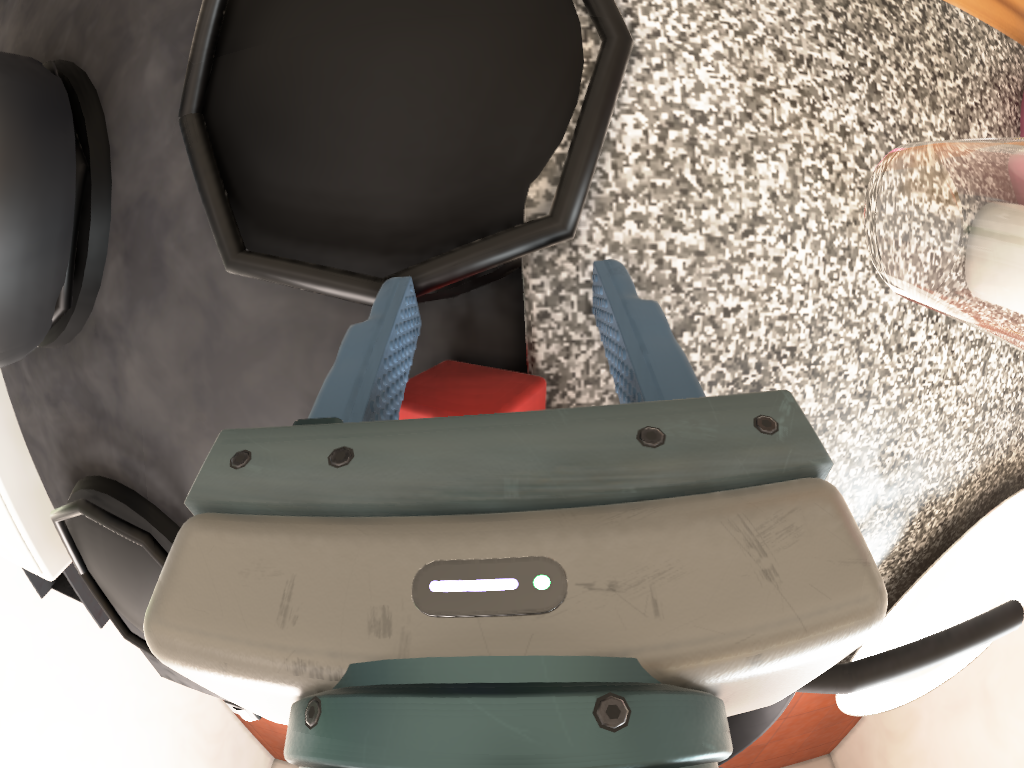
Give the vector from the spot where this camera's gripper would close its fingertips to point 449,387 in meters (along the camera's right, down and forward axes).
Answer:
(-0.020, 0.033, 0.010)

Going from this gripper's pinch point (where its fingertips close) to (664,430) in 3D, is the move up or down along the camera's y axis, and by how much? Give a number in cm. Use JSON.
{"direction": "down", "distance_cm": 3.9}

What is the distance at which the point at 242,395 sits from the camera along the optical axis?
21.7 cm

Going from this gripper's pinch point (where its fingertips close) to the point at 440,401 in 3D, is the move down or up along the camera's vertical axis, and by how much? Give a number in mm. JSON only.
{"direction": "down", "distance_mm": 38}

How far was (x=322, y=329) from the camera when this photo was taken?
201 mm

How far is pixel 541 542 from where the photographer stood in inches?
2.30

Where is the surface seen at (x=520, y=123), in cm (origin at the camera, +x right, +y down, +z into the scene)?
(0.3, -9.2, 15.0)

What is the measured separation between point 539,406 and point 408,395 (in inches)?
1.96

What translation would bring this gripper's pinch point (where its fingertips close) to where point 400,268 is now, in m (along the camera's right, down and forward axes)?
(-0.040, -0.013, 0.015)

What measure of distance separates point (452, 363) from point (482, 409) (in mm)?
48

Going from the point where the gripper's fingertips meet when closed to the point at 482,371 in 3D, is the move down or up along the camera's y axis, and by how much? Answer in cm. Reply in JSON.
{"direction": "down", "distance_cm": 2.7}

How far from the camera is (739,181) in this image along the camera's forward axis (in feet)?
0.503

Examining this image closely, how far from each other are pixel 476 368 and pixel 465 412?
1.65 inches

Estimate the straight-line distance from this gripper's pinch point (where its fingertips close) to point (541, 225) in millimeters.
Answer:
26

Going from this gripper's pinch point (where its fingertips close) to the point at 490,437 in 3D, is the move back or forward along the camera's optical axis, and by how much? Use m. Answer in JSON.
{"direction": "back", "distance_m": 0.086}

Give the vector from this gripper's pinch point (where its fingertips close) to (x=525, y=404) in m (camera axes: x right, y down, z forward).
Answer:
(0.008, 0.039, 0.005)

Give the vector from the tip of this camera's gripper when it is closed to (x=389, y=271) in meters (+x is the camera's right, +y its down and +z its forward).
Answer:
(-0.045, -0.012, 0.015)

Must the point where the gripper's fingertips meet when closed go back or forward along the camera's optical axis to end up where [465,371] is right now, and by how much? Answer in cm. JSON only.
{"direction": "forward", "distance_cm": 2.5}

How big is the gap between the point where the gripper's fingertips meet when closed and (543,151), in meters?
0.054

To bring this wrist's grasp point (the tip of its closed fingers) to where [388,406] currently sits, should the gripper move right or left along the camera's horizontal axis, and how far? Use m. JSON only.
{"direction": "left", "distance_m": 0.029}
